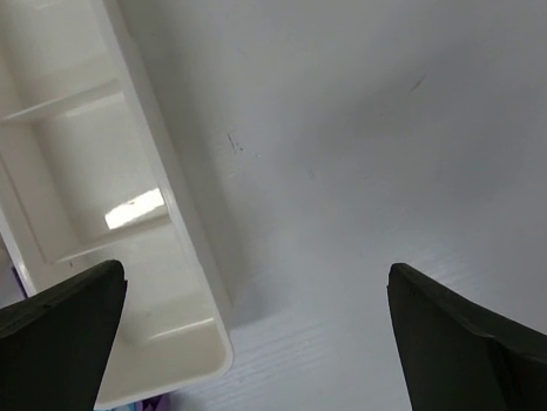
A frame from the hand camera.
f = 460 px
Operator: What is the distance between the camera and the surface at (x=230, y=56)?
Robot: 28.8 cm
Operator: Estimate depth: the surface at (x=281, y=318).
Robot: 31.7 cm
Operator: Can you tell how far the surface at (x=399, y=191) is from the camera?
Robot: 30.0 cm
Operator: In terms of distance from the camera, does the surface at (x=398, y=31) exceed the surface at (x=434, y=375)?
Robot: yep
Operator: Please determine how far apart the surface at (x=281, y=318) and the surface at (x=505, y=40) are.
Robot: 22.8 cm
